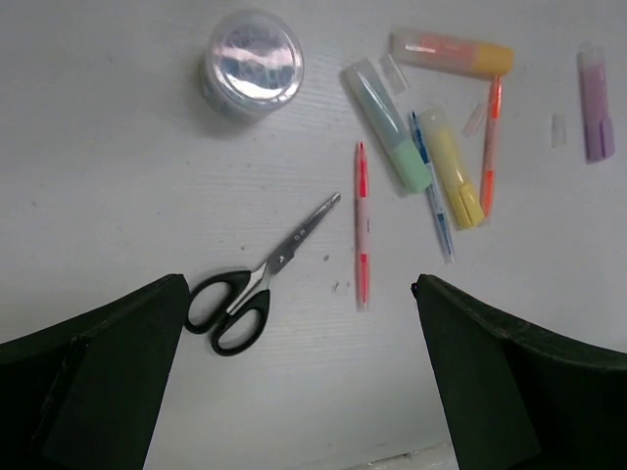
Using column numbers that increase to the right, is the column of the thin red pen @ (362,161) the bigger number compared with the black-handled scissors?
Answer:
Yes.
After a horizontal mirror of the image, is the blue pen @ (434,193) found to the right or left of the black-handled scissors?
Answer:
Left.
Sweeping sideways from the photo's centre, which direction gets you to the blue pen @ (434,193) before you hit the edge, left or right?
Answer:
Right.
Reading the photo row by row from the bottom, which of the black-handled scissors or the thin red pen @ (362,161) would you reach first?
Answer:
The black-handled scissors.
